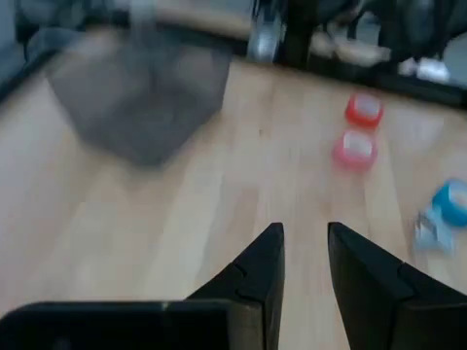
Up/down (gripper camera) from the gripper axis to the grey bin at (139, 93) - up
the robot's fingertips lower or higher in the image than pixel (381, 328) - higher
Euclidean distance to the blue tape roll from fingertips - 37.9 cm
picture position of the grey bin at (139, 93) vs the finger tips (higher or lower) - higher
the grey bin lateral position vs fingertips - left: 21.2 cm
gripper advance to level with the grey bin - 38.2 cm
